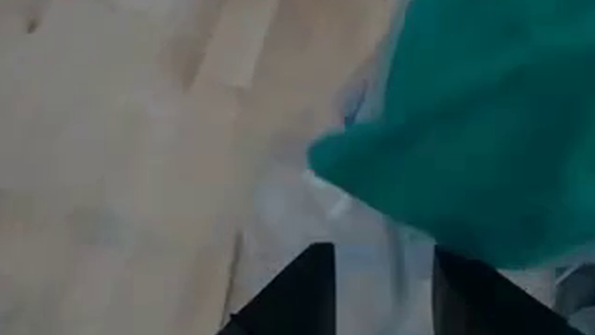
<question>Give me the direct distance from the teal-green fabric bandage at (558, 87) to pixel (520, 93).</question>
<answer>about 0.5cm</answer>
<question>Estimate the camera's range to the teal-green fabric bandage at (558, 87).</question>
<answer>about 8.7cm</answer>
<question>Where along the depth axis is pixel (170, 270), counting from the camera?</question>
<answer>about 43.9cm</answer>
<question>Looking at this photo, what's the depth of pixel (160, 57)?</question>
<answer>about 50.8cm</answer>
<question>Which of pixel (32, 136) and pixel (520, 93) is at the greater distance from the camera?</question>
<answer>pixel (32, 136)</answer>
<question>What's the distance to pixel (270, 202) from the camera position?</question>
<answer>about 48.1cm</answer>
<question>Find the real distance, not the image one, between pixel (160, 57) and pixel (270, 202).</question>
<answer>about 15.2cm</answer>
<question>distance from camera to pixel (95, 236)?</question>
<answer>about 43.6cm</answer>
